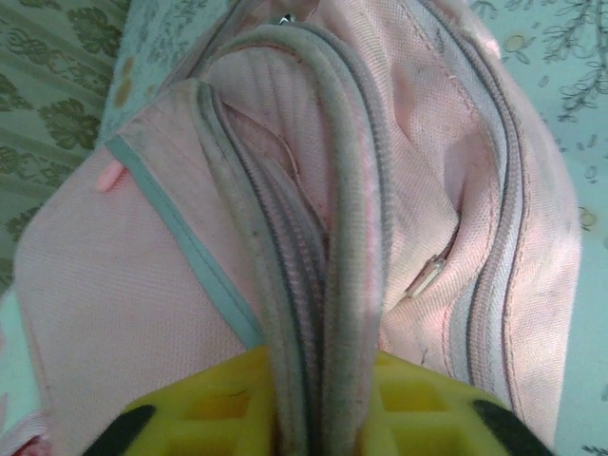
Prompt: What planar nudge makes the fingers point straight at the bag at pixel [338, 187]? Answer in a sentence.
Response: Go 0.4cm to the right and 4.8cm up.

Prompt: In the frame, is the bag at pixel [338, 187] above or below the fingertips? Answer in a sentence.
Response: The bag at pixel [338, 187] appears above the fingertips in the frame.

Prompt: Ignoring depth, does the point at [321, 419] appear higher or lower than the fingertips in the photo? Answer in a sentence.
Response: The point at [321, 419] is lower in the photo.

